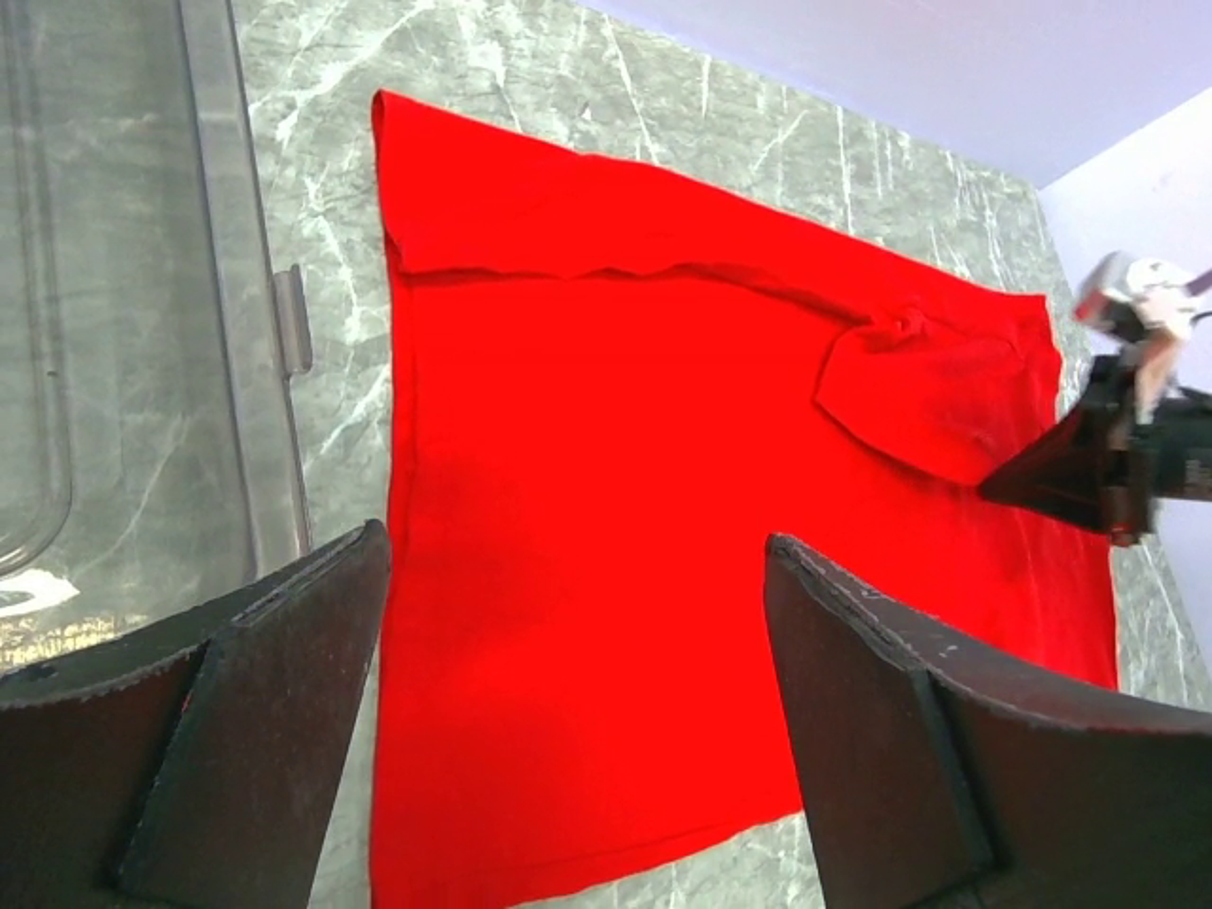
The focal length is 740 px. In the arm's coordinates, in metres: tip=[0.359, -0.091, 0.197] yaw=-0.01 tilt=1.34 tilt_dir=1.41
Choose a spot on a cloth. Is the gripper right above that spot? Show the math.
Cloth: at (658, 370)
Going straight down, the gripper lands at: (351, 661)
Offset right in the image ≈ 0.146 m
Offset up in the image ≈ 0.174 m
Image right, in the arm's axes = (cos(yaw), sin(yaw)) = (cos(-0.01), sin(-0.01)) = (1.000, -0.010)
Image up, in the arm's axes = (-sin(yaw), cos(yaw)) = (0.010, 1.000)
Move = offset right × image right + offset up × image up = 0.146 × (1.000, -0.010) + 0.174 × (0.010, 1.000) = (0.148, 0.173) m
Goal = tip + move = (0.359, -0.091) + (0.148, 0.173) = (0.507, 0.082) m
Length of the move = √(0.148² + 0.173²) = 0.228 m
Lined up (within 0.02 m)? 0.228 ≥ 0.02, so no
